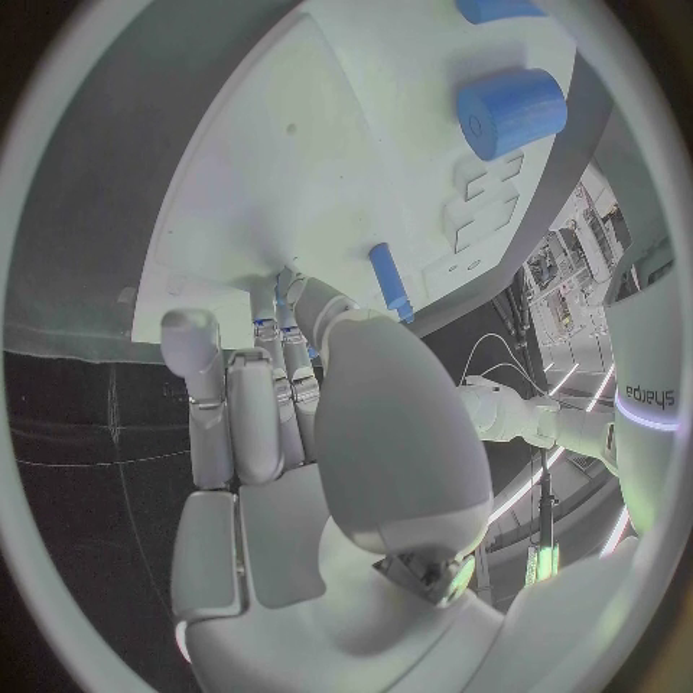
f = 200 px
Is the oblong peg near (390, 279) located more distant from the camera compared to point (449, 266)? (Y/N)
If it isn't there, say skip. N
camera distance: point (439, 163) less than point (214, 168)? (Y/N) N
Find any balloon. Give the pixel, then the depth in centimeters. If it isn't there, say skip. skip
